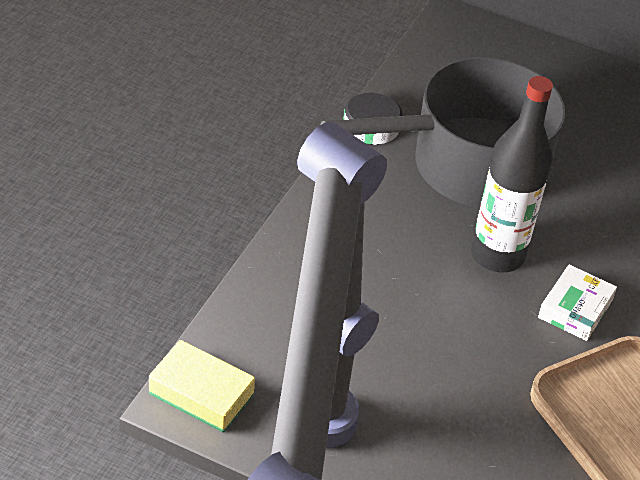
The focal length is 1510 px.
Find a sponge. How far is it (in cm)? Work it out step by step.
Position in the image: (201, 386)
Endpoints: (160, 363), (243, 407)
Apparent size = sqrt((243 - 160)^2 + (407 - 363)^2) = 94 px
Real size: about 11.5 cm
Depth = focal length * real size / apparent size = 1510 * 11.5 / 94 = 184.7 cm
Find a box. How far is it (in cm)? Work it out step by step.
Position in the image: (577, 302)
Endpoints: (552, 289), (602, 314)
Apparent size = sqrt((602 - 552)^2 + (314 - 289)^2) = 56 px
Real size: about 7.3 cm
Depth = focal length * real size / apparent size = 1510 * 7.3 / 56 = 196.8 cm
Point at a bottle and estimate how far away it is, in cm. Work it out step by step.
Position in the image: (515, 185)
Endpoints: (490, 167), (546, 181)
Apparent size = sqrt((546 - 490)^2 + (181 - 167)^2) = 58 px
Real size: about 7.4 cm
Depth = focal length * real size / apparent size = 1510 * 7.4 / 58 = 192.7 cm
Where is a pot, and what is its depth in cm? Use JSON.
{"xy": [470, 114], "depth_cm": 225.8}
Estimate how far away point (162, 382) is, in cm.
181.8
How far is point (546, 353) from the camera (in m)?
1.952
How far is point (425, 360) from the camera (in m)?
1.925
